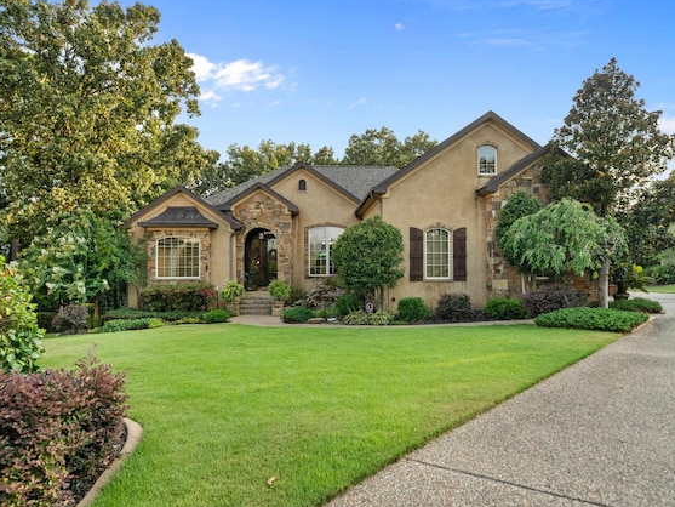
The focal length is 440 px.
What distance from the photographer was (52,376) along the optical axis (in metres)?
3.64

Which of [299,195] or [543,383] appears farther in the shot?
[299,195]

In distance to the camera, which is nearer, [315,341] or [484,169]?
[315,341]

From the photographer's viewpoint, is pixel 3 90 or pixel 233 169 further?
pixel 233 169

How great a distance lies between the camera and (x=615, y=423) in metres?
4.58

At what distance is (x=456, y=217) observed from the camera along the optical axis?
1529cm

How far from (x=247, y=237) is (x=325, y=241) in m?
3.81

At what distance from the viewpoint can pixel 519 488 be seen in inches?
130

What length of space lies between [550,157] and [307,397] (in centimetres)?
1283

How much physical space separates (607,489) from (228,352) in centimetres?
722

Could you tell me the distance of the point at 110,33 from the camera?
60.0ft

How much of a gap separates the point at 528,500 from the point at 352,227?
39.2ft

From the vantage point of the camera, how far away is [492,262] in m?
14.9

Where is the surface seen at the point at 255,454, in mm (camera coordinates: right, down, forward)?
(-716, 1752, 3865)

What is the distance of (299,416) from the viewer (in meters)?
4.81

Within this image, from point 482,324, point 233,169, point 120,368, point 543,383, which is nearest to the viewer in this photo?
point 543,383

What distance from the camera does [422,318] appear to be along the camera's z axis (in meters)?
14.4

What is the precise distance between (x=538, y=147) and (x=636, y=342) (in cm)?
874

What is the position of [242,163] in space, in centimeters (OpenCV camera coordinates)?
(-726, -697, 3423)

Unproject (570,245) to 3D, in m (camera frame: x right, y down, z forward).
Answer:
(7.00, -0.24, 12.89)

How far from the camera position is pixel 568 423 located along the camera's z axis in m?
4.60

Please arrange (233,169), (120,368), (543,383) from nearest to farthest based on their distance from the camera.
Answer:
(543,383), (120,368), (233,169)

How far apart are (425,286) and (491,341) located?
5.75 metres
